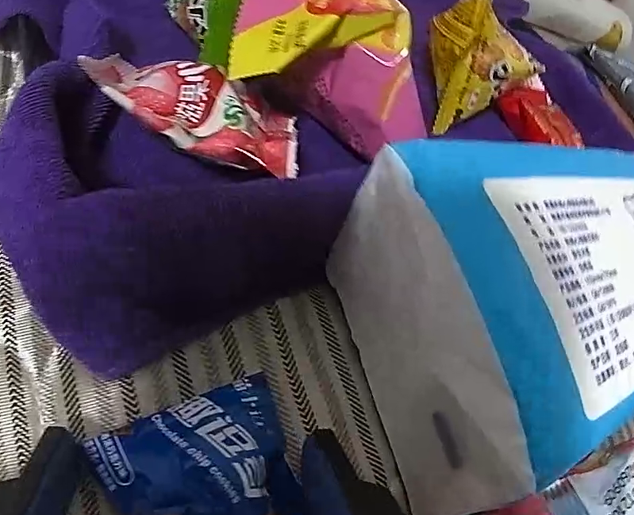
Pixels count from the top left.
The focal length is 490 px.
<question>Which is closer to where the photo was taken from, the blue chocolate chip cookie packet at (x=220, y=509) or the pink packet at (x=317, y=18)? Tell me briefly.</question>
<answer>The blue chocolate chip cookie packet, I think.</answer>
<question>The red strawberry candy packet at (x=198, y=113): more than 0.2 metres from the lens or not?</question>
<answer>No</answer>
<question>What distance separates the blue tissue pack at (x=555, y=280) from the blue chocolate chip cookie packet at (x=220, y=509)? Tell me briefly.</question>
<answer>I'd say 0.095 metres.</answer>
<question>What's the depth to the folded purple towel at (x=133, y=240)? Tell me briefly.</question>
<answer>0.106 metres, roughly.</answer>
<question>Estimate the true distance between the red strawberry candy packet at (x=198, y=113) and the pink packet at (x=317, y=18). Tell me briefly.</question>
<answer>Best guess: 0.051 metres.</answer>
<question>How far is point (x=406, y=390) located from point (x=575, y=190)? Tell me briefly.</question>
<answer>It comes to 0.082 metres.</answer>
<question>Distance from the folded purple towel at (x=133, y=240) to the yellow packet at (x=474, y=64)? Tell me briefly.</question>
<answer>Just about 0.174 metres.</answer>
